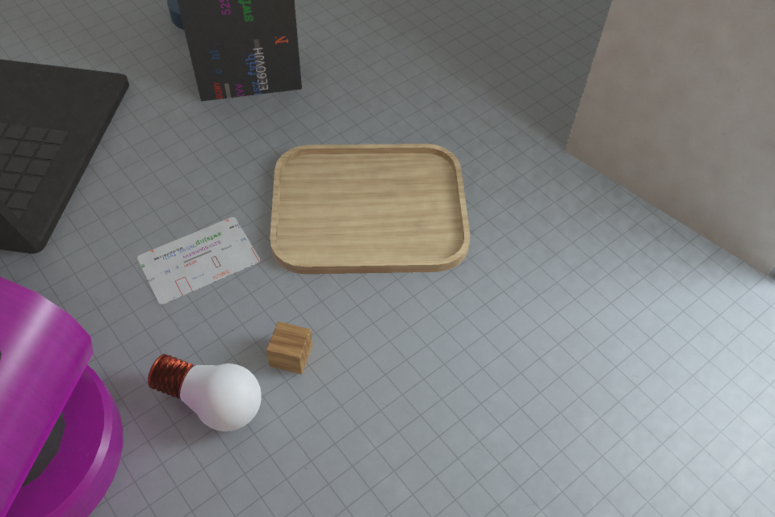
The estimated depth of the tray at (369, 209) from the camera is 62.5 cm.
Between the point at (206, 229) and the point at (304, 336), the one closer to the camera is the point at (304, 336).
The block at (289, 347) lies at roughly 51.9 cm from the camera.
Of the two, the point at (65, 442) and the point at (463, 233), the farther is the point at (463, 233).
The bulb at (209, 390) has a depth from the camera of 47.9 cm.
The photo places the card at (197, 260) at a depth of 59.1 cm.
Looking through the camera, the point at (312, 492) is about 48.5 cm away.
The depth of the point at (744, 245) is 59.7 cm.
